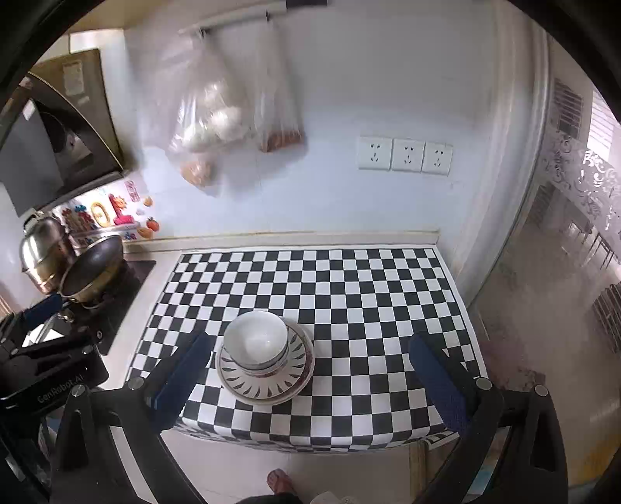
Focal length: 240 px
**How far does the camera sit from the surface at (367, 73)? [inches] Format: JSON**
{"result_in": 16.9}

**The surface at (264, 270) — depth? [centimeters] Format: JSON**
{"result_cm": 67.5}

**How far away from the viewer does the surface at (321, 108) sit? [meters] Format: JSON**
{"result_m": 0.495}

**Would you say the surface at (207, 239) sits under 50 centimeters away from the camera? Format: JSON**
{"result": false}

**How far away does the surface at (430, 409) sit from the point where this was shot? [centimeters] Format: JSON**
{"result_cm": 37.9}

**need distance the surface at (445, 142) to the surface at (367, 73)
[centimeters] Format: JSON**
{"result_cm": 27.8}

